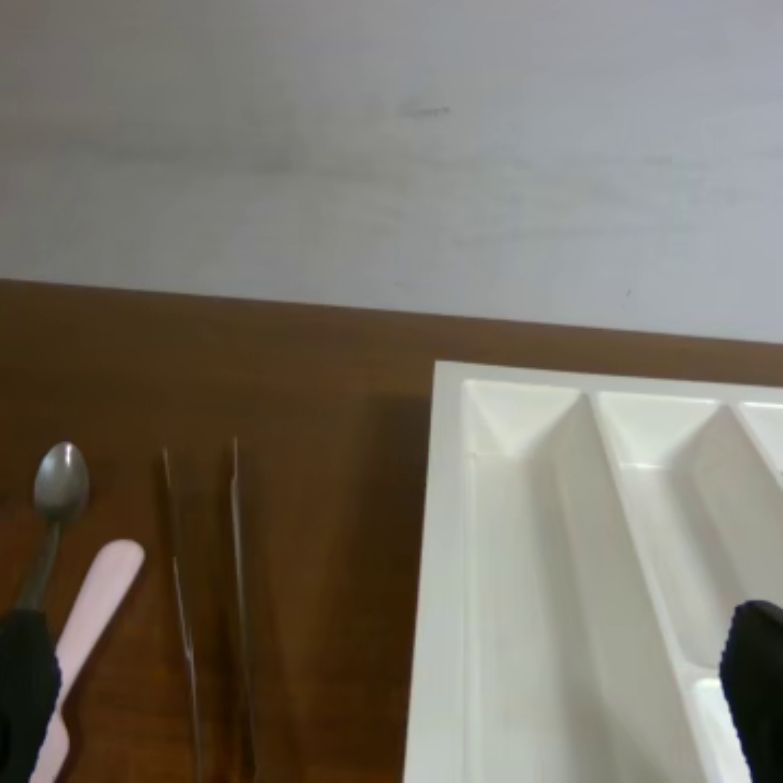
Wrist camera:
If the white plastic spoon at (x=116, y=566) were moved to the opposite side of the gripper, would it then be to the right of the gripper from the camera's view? Yes.
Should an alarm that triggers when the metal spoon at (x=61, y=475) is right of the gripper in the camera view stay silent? Yes.
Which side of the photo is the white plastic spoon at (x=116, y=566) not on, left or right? Right.
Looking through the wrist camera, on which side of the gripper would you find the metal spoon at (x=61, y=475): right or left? Left.
